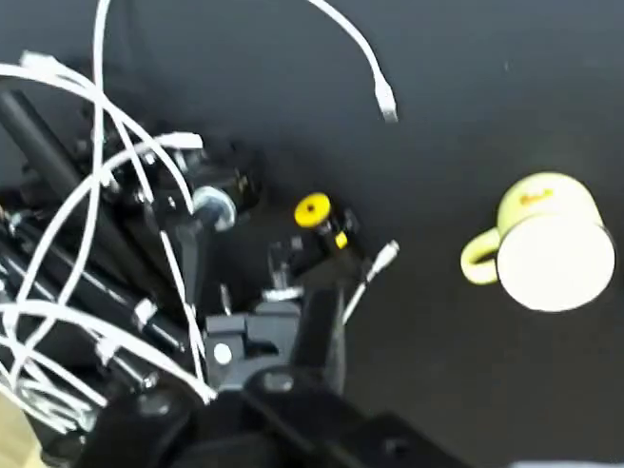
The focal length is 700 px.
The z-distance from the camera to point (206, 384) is 64.9 cm.
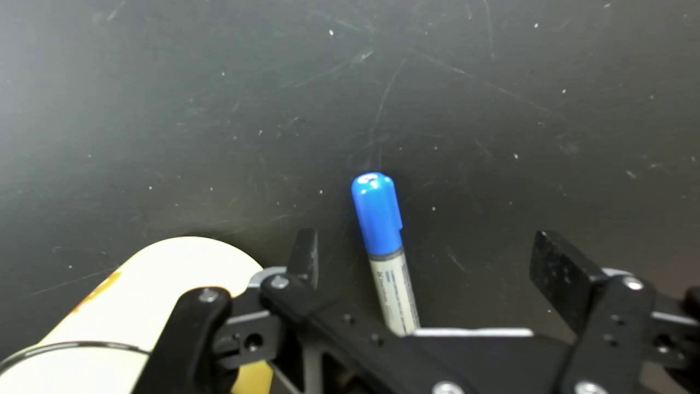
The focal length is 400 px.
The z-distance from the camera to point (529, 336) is 9.7 cm.
